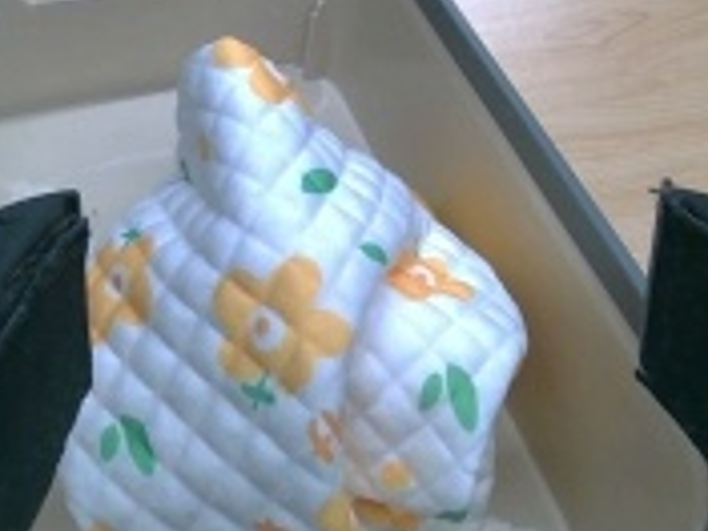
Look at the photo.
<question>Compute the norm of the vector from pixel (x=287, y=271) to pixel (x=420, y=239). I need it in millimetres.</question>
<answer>approx 57 mm</answer>
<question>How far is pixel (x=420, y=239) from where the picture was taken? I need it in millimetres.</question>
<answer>The depth is 234 mm.</answer>
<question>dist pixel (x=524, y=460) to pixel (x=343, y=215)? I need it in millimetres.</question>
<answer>roughly 129 mm</answer>
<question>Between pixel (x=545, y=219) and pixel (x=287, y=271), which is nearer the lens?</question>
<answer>Pixel (x=287, y=271), I think.</answer>
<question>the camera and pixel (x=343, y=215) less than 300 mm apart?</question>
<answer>Yes.</answer>
